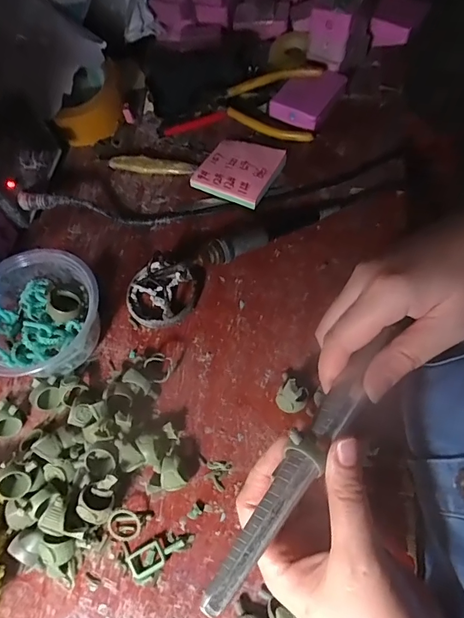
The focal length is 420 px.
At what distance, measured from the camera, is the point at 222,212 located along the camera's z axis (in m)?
0.441

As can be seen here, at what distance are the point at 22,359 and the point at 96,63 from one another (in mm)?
355

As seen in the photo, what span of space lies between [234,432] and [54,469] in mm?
142

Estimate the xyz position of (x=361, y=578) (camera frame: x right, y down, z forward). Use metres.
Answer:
(0.060, 0.126, 0.190)

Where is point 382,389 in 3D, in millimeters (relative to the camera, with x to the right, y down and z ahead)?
(85, 47, 238)

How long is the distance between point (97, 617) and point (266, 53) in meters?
0.608

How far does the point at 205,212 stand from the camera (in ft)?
1.456

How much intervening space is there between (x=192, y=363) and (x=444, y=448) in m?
0.202

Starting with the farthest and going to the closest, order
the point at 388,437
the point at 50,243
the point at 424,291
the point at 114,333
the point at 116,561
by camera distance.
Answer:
the point at 50,243, the point at 114,333, the point at 388,437, the point at 116,561, the point at 424,291

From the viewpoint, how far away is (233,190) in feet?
1.426

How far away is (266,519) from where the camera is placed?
0.203 meters

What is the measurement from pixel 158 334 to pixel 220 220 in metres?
0.140

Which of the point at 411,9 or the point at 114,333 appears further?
the point at 411,9

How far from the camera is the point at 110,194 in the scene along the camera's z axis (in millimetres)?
468

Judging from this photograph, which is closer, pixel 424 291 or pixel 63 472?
pixel 424 291

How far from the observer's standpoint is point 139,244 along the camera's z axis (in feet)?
1.406

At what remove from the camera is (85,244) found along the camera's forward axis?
1.415 ft

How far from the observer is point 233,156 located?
1.507ft

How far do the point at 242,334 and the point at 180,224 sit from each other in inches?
5.45

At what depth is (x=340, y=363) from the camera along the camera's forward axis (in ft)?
0.819

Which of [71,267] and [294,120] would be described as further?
[294,120]

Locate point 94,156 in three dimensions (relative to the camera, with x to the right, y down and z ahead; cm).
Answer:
(-16.0, -17.6, 48.9)

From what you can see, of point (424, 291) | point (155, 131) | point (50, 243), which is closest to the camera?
point (424, 291)
